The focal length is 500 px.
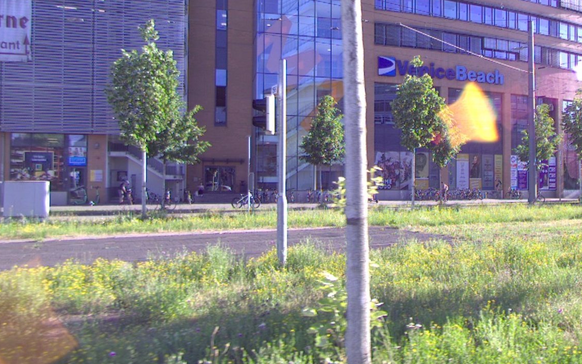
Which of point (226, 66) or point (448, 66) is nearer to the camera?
point (226, 66)

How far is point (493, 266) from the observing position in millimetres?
7468

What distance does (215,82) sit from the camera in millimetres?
43299

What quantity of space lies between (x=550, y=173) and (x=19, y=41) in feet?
161

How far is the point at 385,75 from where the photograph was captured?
45634mm

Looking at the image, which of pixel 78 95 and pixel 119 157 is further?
pixel 119 157

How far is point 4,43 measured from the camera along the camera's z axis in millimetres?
35269

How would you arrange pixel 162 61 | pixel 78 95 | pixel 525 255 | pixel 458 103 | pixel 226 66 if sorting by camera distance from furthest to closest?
pixel 458 103 → pixel 226 66 → pixel 78 95 → pixel 162 61 → pixel 525 255

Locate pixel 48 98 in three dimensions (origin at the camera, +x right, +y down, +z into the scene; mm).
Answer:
(-15899, -5388, 35934)

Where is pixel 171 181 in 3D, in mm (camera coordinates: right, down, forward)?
(-9062, -40, 40422)

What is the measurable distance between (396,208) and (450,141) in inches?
623

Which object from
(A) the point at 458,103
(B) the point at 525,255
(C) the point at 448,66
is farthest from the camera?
(A) the point at 458,103

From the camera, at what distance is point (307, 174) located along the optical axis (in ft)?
140

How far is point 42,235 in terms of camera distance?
562 inches

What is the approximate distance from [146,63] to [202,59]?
25.6 meters

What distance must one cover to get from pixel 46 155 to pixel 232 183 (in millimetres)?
13633

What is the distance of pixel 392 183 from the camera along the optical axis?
1821 inches

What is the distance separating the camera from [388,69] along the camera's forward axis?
45.5m

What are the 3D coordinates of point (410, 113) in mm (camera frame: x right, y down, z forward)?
(5371, -2946, 22017)

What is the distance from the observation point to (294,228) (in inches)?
627

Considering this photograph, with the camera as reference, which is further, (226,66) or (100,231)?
(226,66)

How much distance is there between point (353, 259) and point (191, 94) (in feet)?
120

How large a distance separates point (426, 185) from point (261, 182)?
1665 cm
